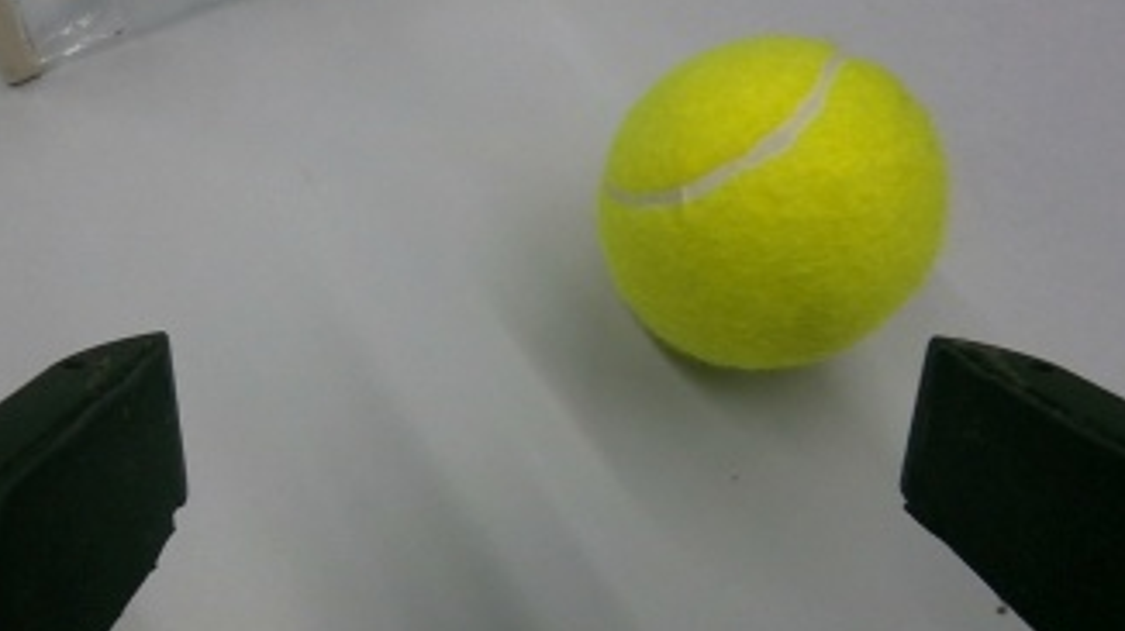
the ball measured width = 62 millimeters.
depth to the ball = 124 millimeters.
